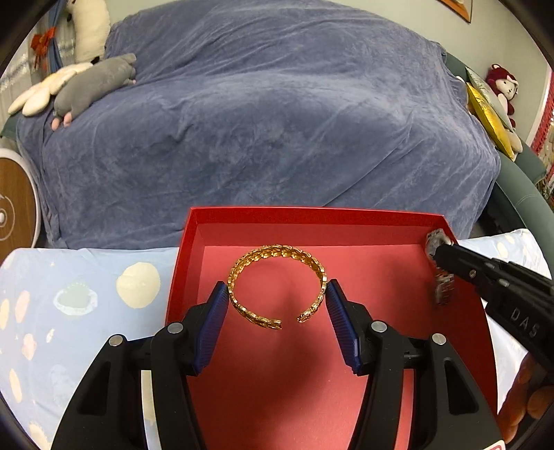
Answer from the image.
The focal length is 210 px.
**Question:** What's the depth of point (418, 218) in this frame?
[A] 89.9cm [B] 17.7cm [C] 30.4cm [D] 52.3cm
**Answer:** B

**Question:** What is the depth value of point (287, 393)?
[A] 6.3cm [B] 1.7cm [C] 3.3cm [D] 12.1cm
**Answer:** D

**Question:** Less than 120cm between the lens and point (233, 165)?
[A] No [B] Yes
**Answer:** B

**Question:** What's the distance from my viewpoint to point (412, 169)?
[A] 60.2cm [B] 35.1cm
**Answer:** A

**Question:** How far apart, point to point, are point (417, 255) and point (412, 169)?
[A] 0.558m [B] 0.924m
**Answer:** A

